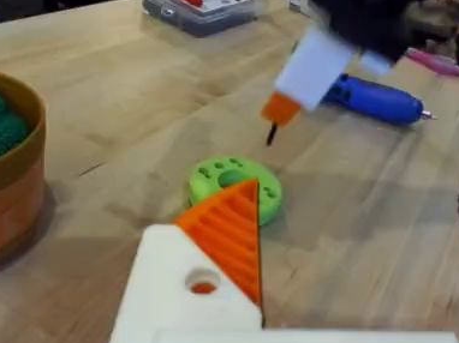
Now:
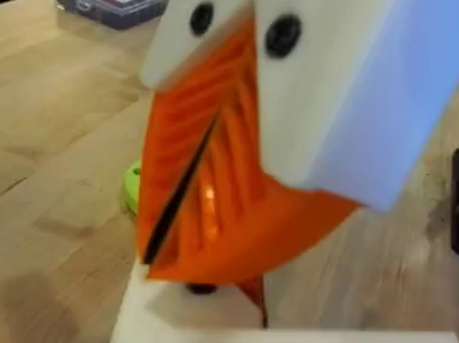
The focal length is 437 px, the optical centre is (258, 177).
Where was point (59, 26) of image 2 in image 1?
[142, 29]
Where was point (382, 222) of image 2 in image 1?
[437, 250]
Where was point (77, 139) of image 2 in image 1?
[149, 134]
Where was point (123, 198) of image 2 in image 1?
[186, 194]
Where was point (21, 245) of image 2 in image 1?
[91, 224]
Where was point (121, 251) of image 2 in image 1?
hidden
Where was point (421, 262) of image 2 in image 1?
out of view
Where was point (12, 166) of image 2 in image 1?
[90, 152]
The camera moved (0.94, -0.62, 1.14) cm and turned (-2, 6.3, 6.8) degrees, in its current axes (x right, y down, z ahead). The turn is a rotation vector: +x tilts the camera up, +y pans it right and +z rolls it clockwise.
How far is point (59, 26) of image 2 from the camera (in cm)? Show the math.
Same point in image 1: (142, 29)
Lens distortion: small
Corrected for the turn = (142, 29) rotated by (2, -6.3, -6.8) degrees = (68, 24)
Parallax in x = 68 - 59 = 9 px, too small to triangulate
Depth by eye ~ 65.0 cm
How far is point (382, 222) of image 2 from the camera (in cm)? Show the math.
Same point in image 1: (437, 250)
Lens distortion: small
Corrected for the turn = (437, 250) rotated by (2, -6.3, -6.8) degrees = (389, 214)
Parallax in y = 214 - 222 = -8 px, too small to triangulate
Depth by eye ~ 44.2 cm
